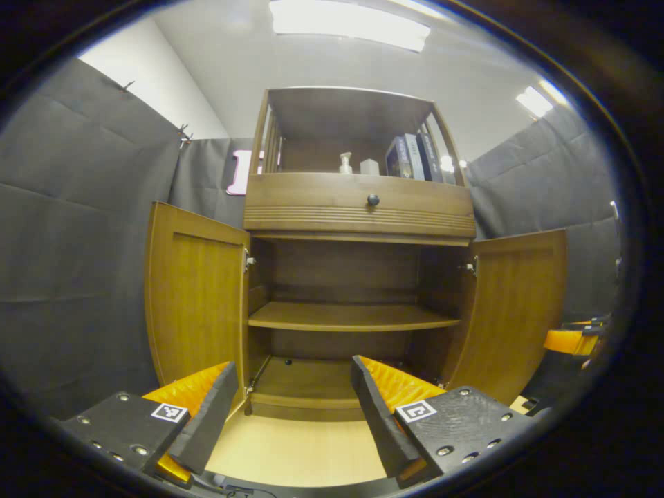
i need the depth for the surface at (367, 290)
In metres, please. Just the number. 0.79
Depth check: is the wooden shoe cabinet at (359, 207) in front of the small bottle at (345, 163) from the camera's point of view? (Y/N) Y
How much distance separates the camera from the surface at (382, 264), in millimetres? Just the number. 808
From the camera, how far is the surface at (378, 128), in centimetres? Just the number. 74
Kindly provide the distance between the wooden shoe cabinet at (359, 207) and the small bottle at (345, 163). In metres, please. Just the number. 0.37
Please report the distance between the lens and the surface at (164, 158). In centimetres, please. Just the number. 83
